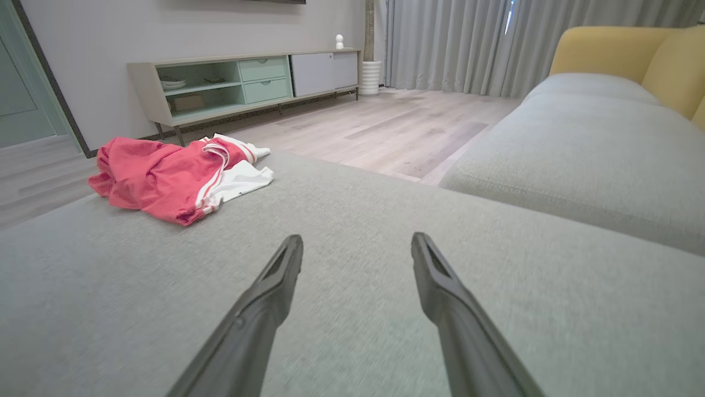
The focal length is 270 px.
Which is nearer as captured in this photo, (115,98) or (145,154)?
(145,154)

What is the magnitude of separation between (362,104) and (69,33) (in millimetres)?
2198

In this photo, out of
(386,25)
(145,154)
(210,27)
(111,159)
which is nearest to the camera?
(111,159)

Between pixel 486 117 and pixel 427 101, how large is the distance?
2.635 feet

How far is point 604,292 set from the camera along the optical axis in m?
0.201

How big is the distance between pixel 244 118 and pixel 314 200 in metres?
2.415

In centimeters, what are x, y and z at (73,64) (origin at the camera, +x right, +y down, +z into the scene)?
(-160.3, -89.7, 145.9)

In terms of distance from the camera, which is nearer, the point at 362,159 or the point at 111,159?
the point at 111,159

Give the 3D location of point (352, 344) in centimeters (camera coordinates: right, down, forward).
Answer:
(0.0, 8.0, 17.4)

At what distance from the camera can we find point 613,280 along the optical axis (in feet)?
0.696

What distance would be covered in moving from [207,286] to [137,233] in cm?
14.5

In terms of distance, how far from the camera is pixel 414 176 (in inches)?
51.36

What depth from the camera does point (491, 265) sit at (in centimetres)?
22.7

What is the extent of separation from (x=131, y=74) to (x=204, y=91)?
1.480 feet

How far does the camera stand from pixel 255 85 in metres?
2.018

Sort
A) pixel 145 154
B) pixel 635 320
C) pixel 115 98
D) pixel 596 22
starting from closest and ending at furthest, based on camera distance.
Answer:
1. pixel 635 320
2. pixel 145 154
3. pixel 115 98
4. pixel 596 22

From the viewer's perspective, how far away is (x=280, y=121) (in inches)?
89.68

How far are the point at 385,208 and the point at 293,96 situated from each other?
2.316m

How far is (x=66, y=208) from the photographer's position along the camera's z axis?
1.230ft

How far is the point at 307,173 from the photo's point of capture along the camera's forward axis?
0.423m

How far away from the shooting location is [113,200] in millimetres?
334

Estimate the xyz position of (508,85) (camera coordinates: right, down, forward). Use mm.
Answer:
(1742, -1512, 2995)
